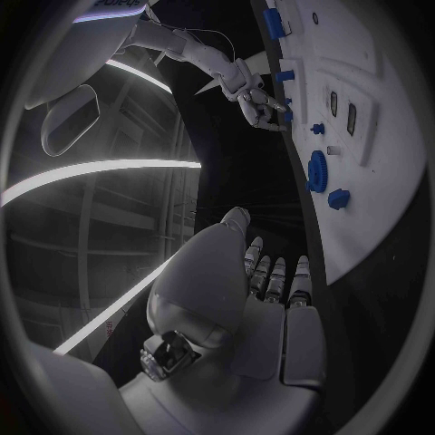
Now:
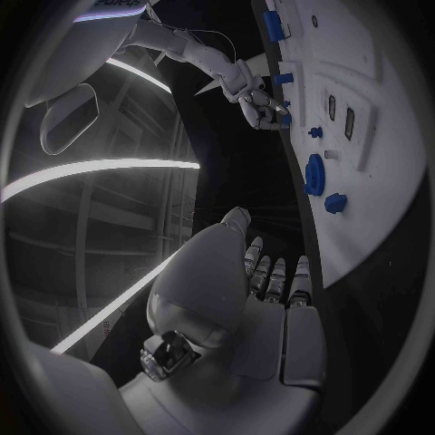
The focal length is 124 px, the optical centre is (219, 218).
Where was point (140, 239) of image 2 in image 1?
[141, 239]
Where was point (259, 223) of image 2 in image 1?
[261, 221]
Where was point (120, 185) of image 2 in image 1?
[122, 186]
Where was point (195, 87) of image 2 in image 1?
[195, 87]
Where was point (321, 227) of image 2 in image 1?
[324, 224]
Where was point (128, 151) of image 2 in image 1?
[129, 152]
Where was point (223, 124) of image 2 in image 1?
[224, 123]
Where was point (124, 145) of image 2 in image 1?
[125, 146]
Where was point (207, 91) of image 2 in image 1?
[207, 90]
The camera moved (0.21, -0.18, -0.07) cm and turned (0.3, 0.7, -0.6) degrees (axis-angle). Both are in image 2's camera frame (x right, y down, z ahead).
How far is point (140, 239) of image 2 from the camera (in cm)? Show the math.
Match in image 1: (141, 239)
Lens distortion: too large to triangulate
Depth ~ 207.8 cm
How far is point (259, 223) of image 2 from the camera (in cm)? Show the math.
Match in image 1: (261, 221)
Lens distortion: small
Without the rotation = (261, 221) rotated by (-0.3, -0.7, 0.6) degrees = (259, 222)
Shift in y = 222 - 223 = -1 px, too small to triangulate
Depth ~ 94.3 cm
